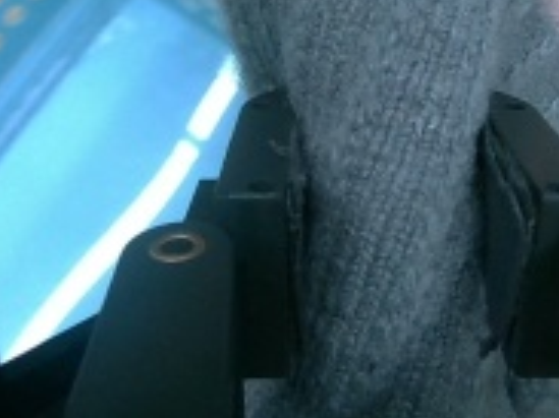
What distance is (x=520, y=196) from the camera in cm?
8.3

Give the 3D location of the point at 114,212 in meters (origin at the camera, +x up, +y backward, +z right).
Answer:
(-0.001, -0.283, -0.068)

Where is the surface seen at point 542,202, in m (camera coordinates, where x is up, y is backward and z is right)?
(0.001, -0.077, 0.031)

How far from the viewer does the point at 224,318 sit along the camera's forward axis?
6.7cm

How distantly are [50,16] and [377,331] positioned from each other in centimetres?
25.2

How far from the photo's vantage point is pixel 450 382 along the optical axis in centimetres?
9.3

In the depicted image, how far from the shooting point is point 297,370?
0.308 ft

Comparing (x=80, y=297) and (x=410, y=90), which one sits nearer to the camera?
(x=410, y=90)

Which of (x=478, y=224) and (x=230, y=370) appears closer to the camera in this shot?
(x=230, y=370)

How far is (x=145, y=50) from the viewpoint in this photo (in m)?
0.294

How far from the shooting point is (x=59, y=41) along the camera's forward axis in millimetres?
298

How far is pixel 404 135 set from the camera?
0.093 m

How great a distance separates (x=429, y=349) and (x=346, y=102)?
37 mm

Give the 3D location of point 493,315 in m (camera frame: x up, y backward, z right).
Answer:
(-0.015, -0.091, 0.030)

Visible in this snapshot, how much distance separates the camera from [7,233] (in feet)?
0.946

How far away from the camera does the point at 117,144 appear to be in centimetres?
28.8

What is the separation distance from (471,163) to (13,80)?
250 mm

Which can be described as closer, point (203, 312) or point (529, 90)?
point (203, 312)

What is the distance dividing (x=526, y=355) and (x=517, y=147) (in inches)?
1.08

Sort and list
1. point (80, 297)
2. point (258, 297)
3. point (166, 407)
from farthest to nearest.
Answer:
point (80, 297) → point (258, 297) → point (166, 407)

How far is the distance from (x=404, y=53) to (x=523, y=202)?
28mm

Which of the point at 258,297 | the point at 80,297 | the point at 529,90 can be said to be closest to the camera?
the point at 258,297

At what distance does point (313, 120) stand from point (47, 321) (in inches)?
8.44
